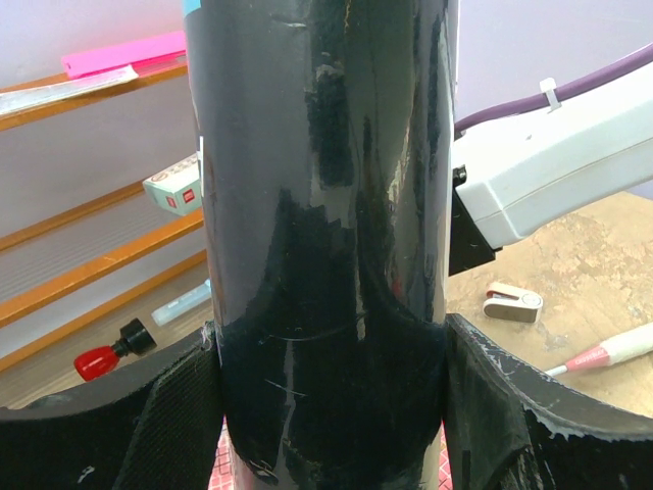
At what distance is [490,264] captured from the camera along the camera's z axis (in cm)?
57.7

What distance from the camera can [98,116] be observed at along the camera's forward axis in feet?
1.739

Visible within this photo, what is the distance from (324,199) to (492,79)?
87.1 centimetres

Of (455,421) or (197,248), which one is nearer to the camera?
(455,421)

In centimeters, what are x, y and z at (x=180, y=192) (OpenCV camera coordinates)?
(-15.1, -5.5, 47.4)

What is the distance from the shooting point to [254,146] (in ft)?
0.275

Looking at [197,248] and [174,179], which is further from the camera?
[197,248]

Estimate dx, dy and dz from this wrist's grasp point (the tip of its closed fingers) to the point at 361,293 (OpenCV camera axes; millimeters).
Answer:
(0, -16, -58)

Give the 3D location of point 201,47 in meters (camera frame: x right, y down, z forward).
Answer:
(-0.024, -0.038, 0.086)

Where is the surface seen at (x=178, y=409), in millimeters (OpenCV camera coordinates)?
(-33, 37, 102)

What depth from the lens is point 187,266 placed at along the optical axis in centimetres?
64.6

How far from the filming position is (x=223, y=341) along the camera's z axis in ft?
0.359

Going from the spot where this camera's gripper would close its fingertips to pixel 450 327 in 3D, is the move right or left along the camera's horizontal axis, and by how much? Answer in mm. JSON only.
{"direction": "right", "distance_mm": 29}

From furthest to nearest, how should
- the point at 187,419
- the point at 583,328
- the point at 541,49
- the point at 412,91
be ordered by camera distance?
the point at 541,49, the point at 583,328, the point at 187,419, the point at 412,91

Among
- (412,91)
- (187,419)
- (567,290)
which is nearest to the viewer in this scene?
(412,91)

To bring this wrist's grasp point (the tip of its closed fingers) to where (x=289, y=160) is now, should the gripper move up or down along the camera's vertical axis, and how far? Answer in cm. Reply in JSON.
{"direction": "up", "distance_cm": 4.2}

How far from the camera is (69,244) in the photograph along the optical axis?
0.529m

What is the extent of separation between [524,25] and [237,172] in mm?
821

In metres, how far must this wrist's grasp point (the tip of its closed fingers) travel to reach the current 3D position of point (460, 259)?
0.122

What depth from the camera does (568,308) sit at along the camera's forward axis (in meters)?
0.496

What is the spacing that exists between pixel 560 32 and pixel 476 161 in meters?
0.625

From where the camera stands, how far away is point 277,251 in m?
0.089

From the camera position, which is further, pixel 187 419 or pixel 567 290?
pixel 567 290

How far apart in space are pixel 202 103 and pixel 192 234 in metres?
0.587

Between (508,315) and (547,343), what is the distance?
51mm

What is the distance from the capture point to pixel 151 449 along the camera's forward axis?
9.0cm

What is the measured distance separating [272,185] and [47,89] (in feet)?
1.475
